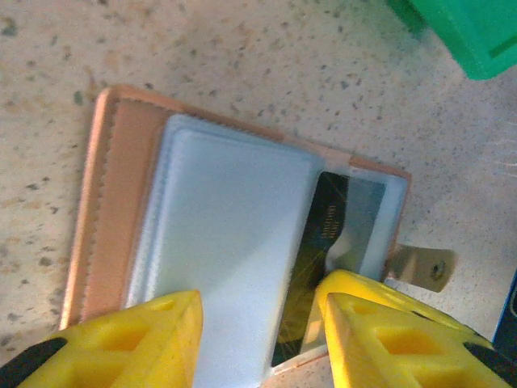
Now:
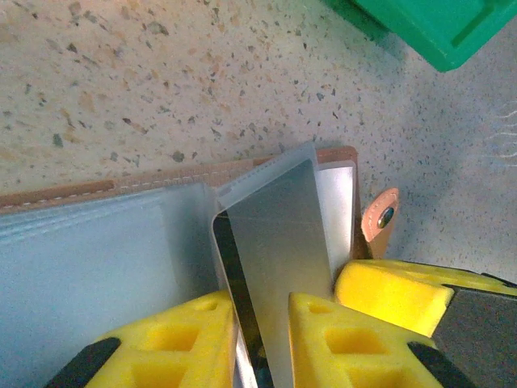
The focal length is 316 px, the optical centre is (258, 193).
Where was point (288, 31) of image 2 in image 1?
[327, 11]
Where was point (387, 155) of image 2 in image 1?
[396, 153]
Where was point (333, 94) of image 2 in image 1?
[357, 84]
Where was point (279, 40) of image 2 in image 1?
[316, 19]
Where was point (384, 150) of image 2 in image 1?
[395, 148]
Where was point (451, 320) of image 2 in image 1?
moved
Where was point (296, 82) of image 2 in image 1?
[323, 66]
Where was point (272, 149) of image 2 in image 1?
[286, 133]
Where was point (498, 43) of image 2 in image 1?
out of view
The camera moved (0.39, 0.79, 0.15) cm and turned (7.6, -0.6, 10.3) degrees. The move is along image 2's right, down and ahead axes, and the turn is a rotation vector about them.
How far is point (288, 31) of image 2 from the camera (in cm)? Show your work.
Match in image 1: (327, 11)
Lens distortion: small
Without the rotation = (327, 11) rotated by (-7.6, 0.6, -10.3) degrees = (298, 54)
Disparity in y = 54 - 31 = 23 px
Pixels from centre = 54 - 193 = -139 px
Depth = (focal length * move down - pixels from centre * move ahead) / disparity = (316 * 0.79 - (-139) * 0.15) / 23 = (249.64 - (-20.85)) / 23 = 270.49 / 23 = 11.8 cm
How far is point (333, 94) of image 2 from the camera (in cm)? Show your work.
Match in image 1: (357, 84)
Lens distortion: small
Without the rotation = (357, 84) rotated by (-7.6, 0.6, -10.3) degrees = (340, 113)
Disparity in y = 113 - 94 = 19 px
Pixels from centre = 113 - 193 = -80 px
Depth = (focal length * move down - pixels from centre * move ahead) / disparity = (316 * 0.79 - (-80) * 0.15) / 19 = (249.64 - (-12)) / 19 = 261.64 / 19 = 13.8 cm
